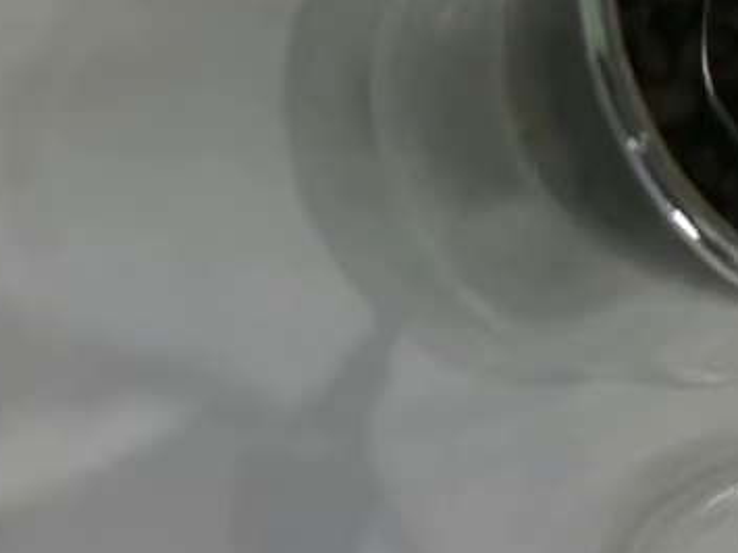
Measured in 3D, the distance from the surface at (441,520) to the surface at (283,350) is 4 cm.
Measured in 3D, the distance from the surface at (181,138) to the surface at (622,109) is 9 cm.
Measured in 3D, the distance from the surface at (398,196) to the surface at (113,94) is 5 cm.
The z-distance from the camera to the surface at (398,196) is 24 cm.
